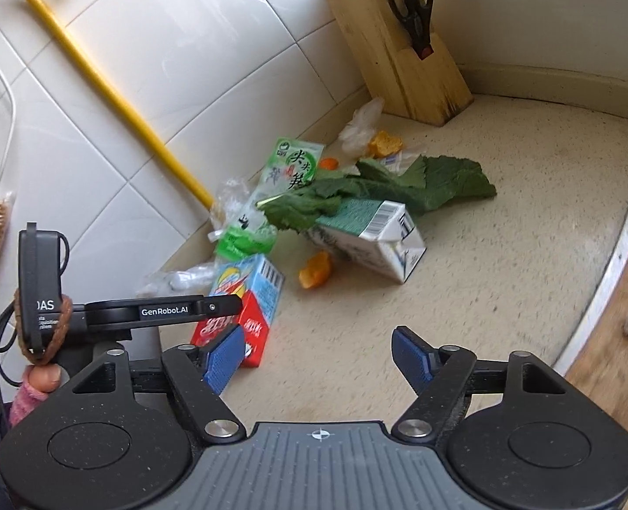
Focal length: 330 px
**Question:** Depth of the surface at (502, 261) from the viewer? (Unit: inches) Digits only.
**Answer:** 8.6

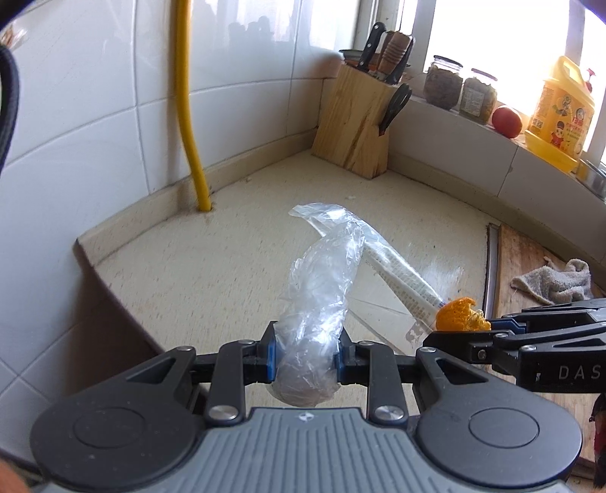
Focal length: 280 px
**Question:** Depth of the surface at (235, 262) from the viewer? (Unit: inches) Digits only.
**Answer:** 12.2

